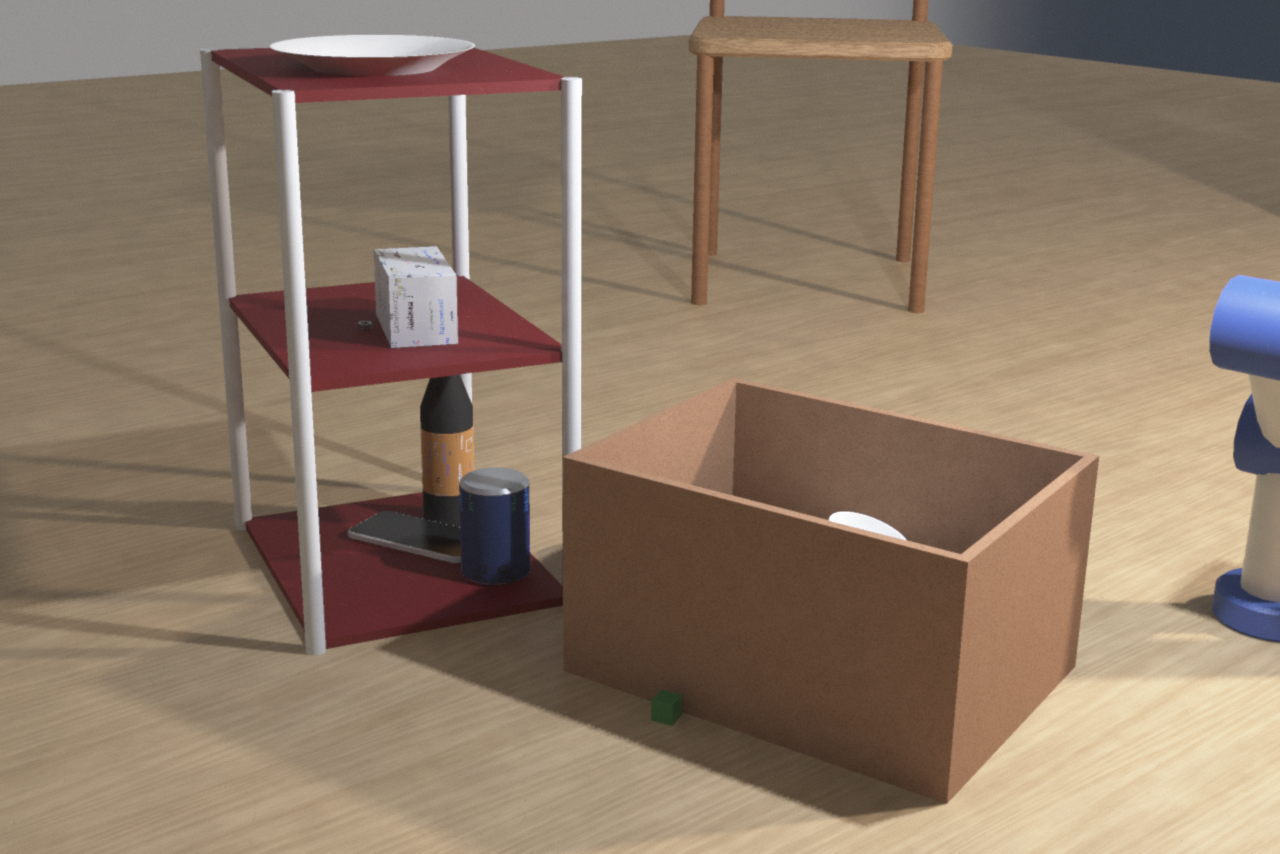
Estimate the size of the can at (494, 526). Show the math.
True size ≈ 12.5 cm
Edge pixels: (494, 467), (494, 585)
Size in pixels = 585 − 467 = 118 px
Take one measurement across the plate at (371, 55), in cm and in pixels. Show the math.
True size ≈ 15.6 cm
Edge pixels: (287, 55), (456, 55)
Size in pixels = 456 − 287 = 169 px
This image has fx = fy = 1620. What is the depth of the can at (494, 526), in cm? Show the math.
Depth = focal length × true size ÷ size in pixels = 1620 × 12.5 ÷ 118 = 171.6 cm
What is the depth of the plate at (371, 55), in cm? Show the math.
Depth = focal length × true size ÷ size in pixels = 1620 × 15.6 ÷ 169 = 149.5 cm
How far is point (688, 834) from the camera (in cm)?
130.3
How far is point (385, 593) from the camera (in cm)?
169.6
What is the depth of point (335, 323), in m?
1.693
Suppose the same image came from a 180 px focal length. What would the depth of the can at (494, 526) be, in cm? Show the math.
Depth = focal length × true size ÷ size in pixels = 180 × 12.5 ÷ 118 = 19.1 cm
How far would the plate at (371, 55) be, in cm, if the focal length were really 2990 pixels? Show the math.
Depth = focal length × true size ÷ size in pixels = 2990 × 15.6 ÷ 169 = 276.0 cm
